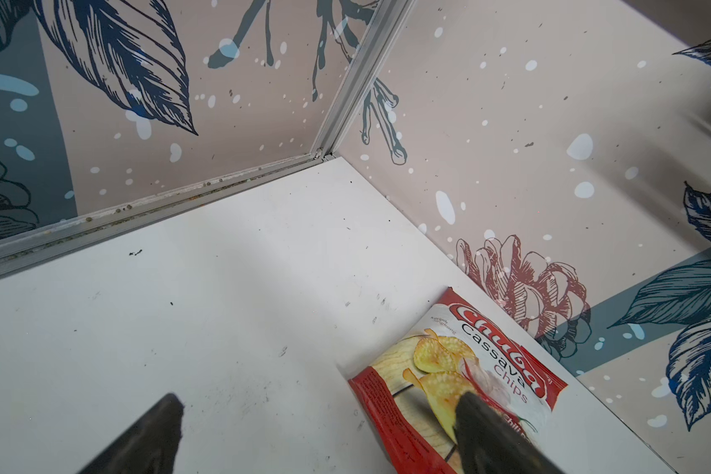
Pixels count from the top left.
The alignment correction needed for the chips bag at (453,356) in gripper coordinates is 15.5 cm right and 15.6 cm down.
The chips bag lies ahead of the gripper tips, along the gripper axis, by 16.5 cm.
